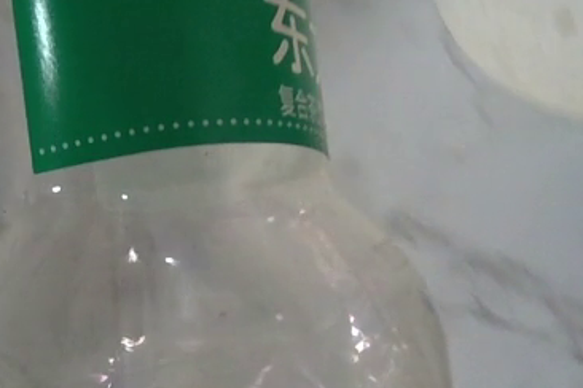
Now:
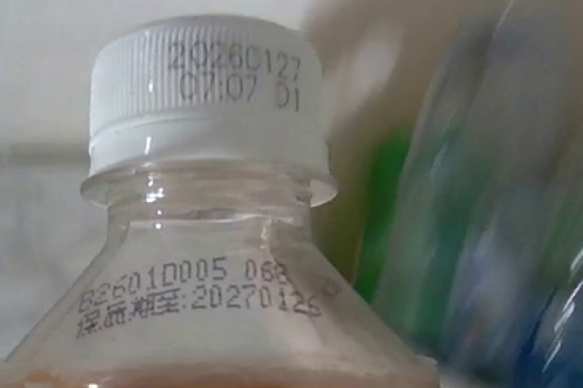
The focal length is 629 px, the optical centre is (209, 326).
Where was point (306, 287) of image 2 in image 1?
moved
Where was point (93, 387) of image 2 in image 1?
moved
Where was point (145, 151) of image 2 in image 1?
out of view
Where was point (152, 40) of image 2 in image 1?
out of view
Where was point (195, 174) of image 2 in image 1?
out of view
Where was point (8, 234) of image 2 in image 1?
out of view
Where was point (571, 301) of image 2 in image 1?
out of view
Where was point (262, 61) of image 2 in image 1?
out of view
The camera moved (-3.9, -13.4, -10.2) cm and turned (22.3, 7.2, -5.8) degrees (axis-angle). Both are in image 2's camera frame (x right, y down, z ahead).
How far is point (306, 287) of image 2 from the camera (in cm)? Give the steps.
In image 1: it moved, so can't triangulate
Depth ≈ 7.3 cm
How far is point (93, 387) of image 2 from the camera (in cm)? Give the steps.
In image 1: it moved, so can't triangulate
Depth ≈ 6.1 cm
